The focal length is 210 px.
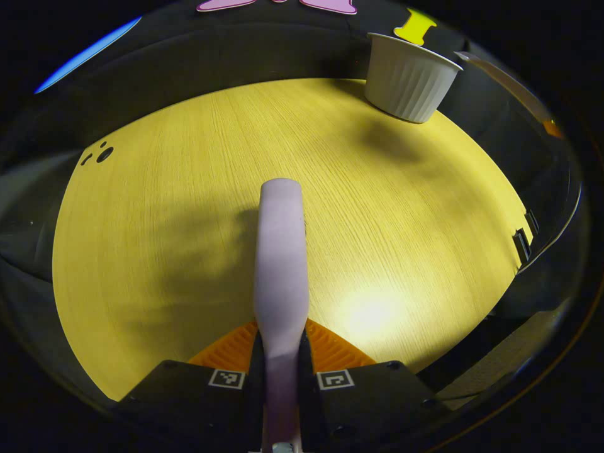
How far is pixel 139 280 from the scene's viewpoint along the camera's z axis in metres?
0.169

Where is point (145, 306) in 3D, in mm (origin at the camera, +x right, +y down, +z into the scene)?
(-174, 104, 160)

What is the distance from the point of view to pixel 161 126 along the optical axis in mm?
255

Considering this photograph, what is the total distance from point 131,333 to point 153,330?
4.4 centimetres

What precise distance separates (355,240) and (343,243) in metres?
0.014

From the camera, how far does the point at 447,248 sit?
0.714 ft

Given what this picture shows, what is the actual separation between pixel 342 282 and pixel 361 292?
0.080ft

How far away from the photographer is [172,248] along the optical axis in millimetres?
185

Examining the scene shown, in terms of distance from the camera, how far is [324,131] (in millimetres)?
266

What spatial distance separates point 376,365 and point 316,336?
0.046 meters

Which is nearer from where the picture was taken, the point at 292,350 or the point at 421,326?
the point at 292,350

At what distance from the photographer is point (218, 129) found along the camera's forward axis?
25.3cm

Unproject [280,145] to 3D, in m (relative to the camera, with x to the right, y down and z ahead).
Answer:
(-0.025, -0.122, 0.246)

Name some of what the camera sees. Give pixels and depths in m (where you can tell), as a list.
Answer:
- yellow wooden desktop (178, 207): 0.202 m
- small broom (281, 251): 0.112 m
- white ribbed garbage bin (412, 78)

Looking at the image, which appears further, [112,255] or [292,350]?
[112,255]

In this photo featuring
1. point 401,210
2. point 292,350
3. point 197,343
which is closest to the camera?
point 292,350

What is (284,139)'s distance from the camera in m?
0.251

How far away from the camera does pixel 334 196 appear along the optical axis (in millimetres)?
225
